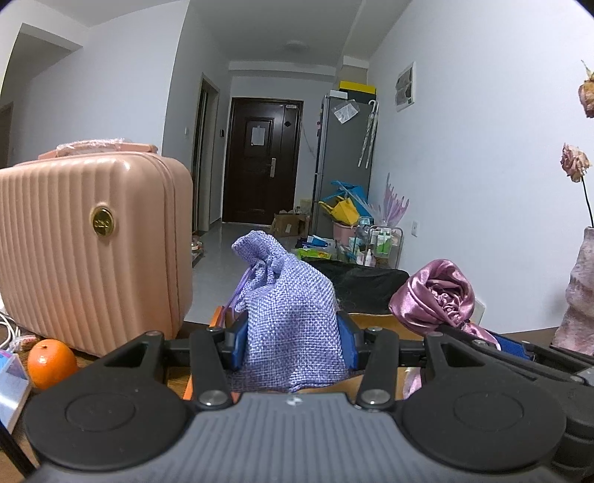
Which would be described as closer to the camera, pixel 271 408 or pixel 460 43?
pixel 271 408

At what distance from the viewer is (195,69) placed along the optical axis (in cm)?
242.4

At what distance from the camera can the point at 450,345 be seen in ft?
0.28

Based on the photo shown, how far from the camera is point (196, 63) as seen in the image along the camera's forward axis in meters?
2.41

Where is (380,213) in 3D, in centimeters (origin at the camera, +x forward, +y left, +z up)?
(225.2, -71.5, 29.6)

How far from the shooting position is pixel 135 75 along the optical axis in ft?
6.26

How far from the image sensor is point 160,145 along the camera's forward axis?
2132mm

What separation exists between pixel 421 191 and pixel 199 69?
2693 millimetres

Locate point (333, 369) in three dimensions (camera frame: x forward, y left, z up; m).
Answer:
(0.119, -0.018, -0.056)

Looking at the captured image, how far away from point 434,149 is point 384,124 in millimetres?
1081

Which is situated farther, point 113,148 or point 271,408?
point 113,148

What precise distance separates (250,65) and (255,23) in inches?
49.12

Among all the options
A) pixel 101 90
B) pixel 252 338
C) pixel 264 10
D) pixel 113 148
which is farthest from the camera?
pixel 264 10

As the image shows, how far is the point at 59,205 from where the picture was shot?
0.19m

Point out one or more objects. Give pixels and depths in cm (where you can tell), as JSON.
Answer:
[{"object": "lavender woven drawstring pouch", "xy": [287, 308], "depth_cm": 12.8}, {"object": "orange", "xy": [51, 362]}, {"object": "pink ribbed hard case", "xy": [89, 241], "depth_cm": 20.6}, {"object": "orange-edged cardboard box", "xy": [386, 323]}]

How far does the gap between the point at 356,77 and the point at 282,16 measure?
48.01 inches

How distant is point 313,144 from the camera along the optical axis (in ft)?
13.83

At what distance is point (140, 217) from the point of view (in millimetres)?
213
